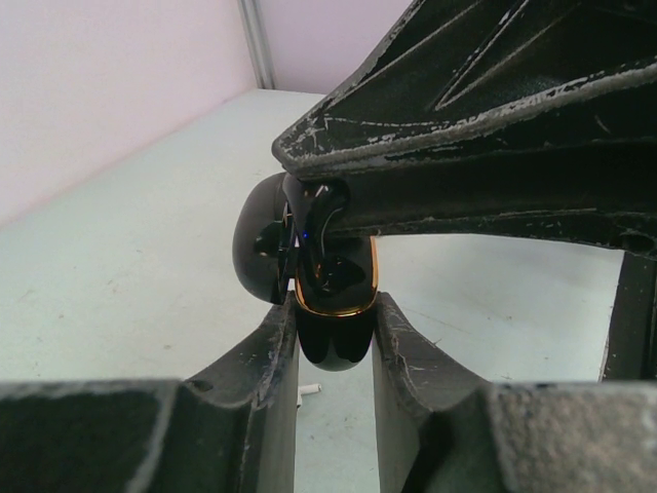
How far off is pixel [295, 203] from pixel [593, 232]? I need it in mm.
71
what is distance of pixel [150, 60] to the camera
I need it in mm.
726
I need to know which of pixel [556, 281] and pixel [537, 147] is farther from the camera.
pixel [556, 281]
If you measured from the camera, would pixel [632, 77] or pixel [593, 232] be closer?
pixel [632, 77]
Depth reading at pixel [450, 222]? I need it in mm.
104
